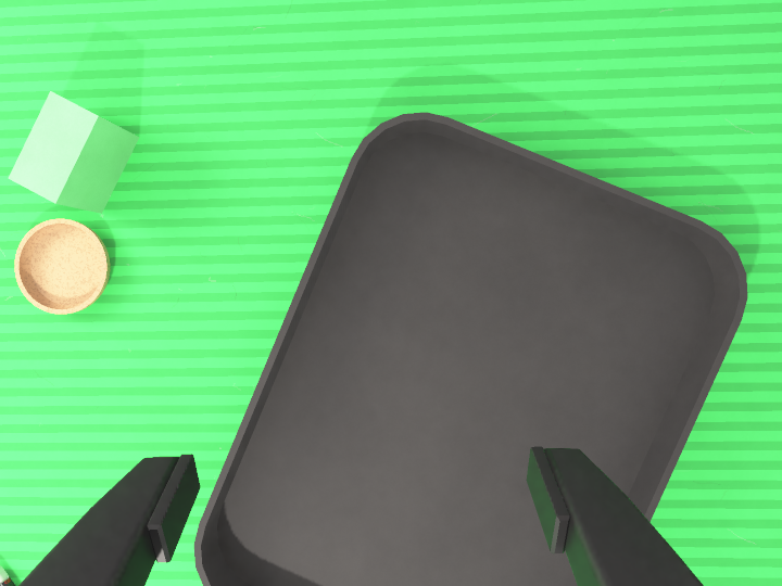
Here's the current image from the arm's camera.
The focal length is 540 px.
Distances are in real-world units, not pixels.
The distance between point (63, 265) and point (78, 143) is 8.4 cm.
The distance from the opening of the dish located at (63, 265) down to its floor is 0.7 cm.
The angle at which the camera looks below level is 87°.
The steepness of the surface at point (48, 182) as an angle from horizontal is 0°.
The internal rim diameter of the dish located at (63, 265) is 5.2 cm.
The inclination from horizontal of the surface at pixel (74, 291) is 0°.
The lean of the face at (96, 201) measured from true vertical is 0°.
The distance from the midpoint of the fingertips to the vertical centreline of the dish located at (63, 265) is 21.1 cm.
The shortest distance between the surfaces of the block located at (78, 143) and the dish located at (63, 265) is 1.0 cm.
